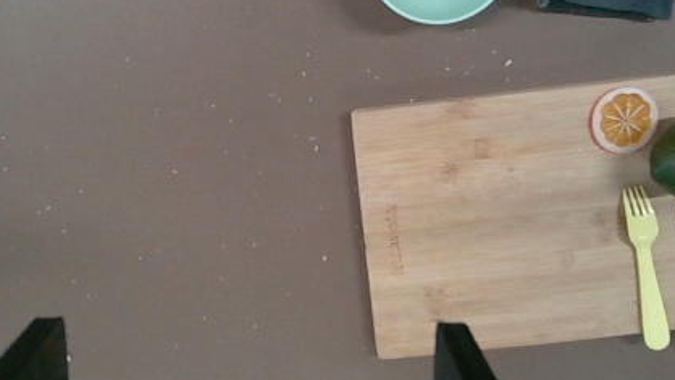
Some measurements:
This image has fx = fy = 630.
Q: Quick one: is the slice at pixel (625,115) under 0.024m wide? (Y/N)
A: N.
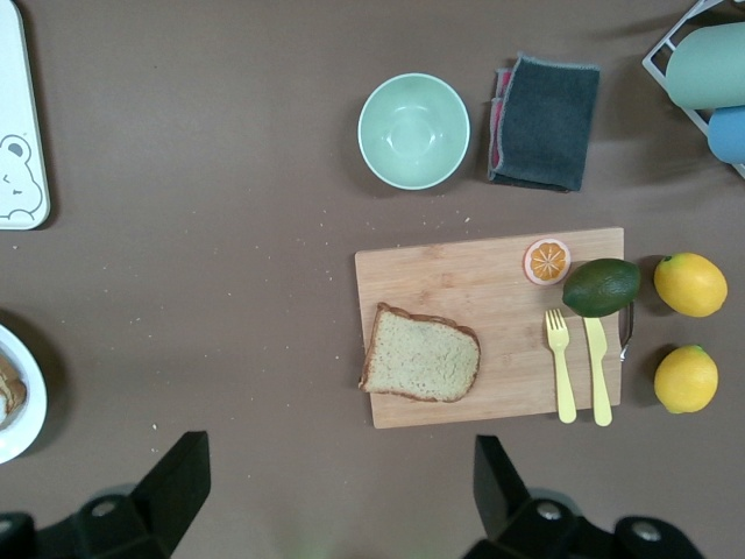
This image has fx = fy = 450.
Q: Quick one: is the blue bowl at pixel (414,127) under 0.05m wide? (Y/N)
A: N.
